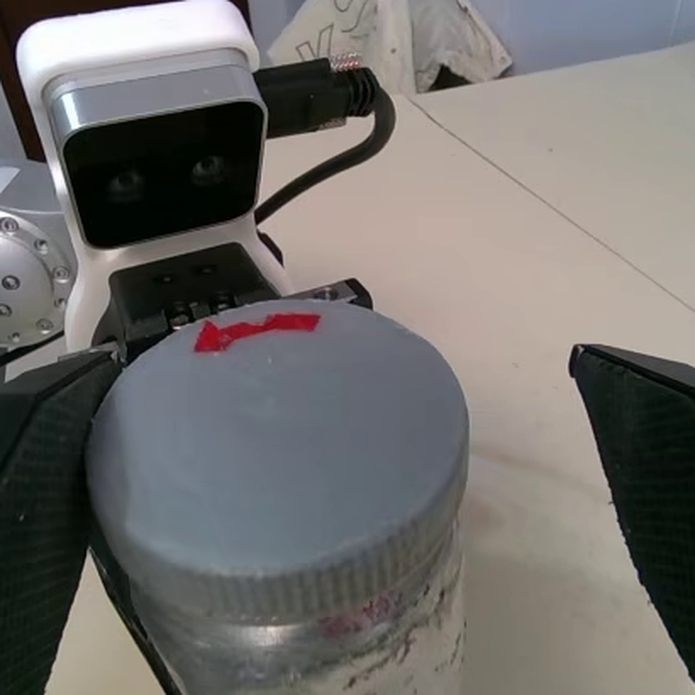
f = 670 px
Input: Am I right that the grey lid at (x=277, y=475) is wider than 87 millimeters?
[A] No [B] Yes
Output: A
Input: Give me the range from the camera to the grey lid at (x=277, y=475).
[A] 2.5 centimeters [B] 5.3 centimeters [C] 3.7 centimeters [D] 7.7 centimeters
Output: D
